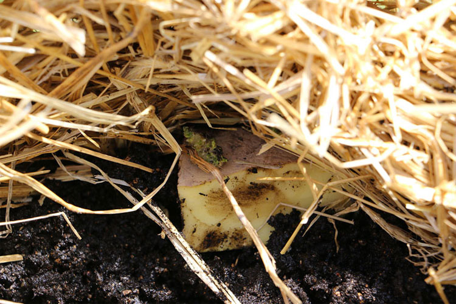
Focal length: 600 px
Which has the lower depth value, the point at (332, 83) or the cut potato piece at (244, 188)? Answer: The point at (332, 83) is nearer.
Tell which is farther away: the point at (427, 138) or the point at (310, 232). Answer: The point at (310, 232) is further.
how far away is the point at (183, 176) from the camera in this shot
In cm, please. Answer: The depth is 19.5 cm.
